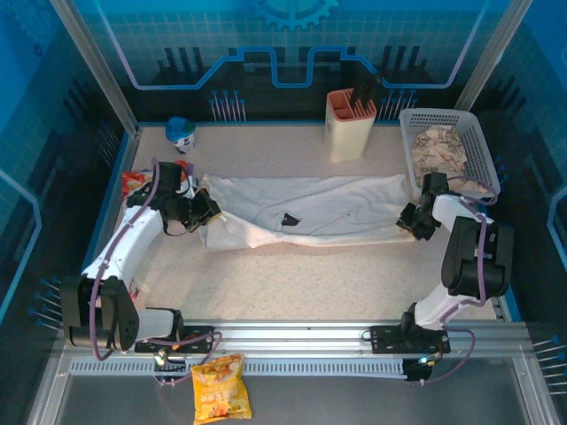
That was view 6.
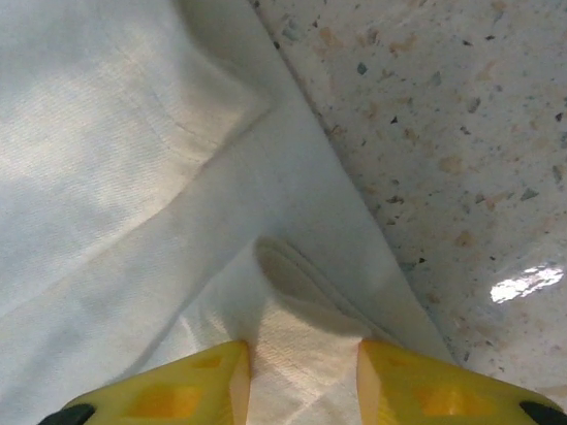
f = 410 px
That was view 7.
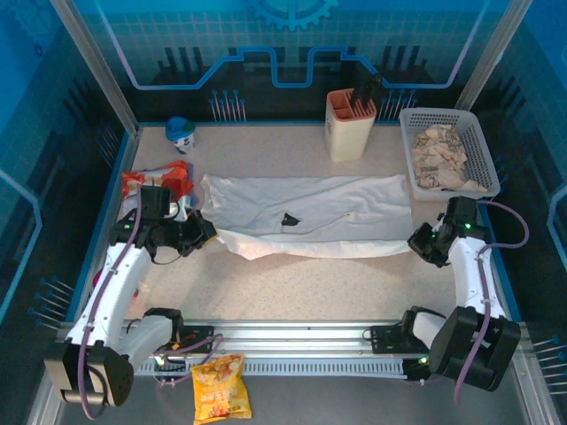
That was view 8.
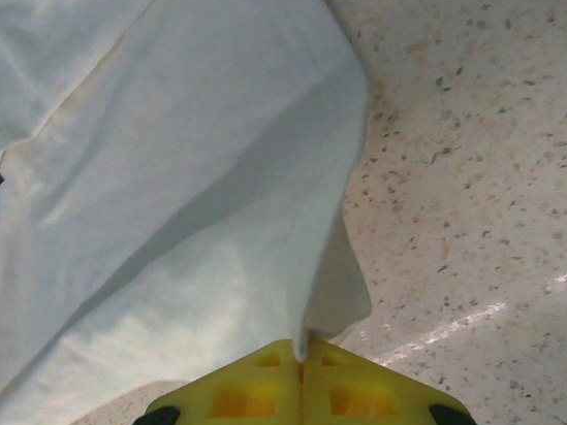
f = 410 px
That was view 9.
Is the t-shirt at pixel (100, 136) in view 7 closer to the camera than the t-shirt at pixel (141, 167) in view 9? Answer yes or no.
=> yes
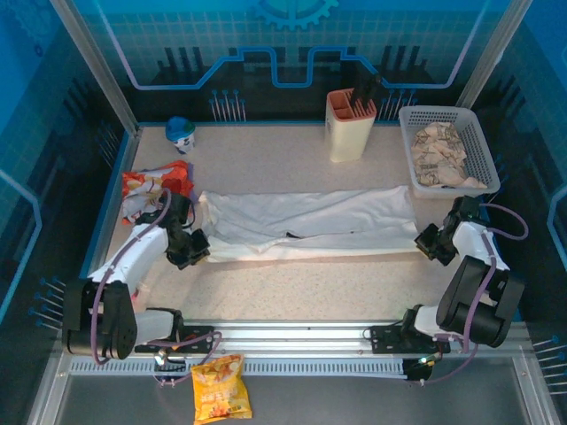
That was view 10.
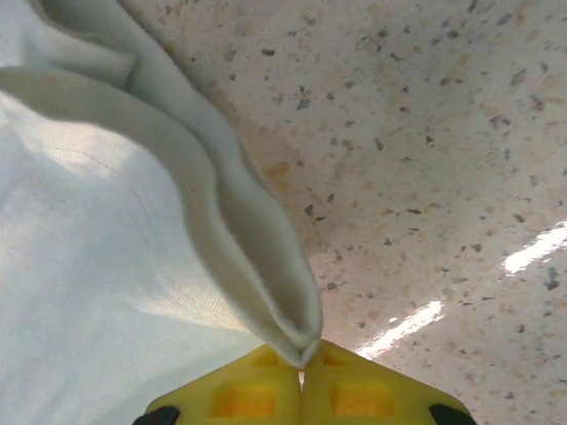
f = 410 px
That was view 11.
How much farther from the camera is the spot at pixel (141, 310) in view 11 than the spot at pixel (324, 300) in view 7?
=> 1.3 inches
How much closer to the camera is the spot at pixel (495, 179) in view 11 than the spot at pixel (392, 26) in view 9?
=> 1.7 inches
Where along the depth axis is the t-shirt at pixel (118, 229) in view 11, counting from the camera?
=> 4.6 inches
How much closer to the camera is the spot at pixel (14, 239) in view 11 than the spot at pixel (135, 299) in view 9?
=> 2.9 inches
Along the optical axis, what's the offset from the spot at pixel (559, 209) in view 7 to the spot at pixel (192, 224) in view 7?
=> 0.8 inches
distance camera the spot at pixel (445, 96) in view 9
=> 5.5 inches
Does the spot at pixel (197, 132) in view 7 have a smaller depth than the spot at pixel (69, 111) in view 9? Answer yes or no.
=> yes
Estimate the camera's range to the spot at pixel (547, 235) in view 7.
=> 3.2 inches
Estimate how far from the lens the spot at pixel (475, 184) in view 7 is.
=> 3.3 inches
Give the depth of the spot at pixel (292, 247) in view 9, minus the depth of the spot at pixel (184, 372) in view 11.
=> 1.4 inches
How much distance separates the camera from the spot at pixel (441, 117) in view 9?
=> 5.6 inches
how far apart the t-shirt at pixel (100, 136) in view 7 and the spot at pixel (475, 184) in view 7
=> 3.3 inches
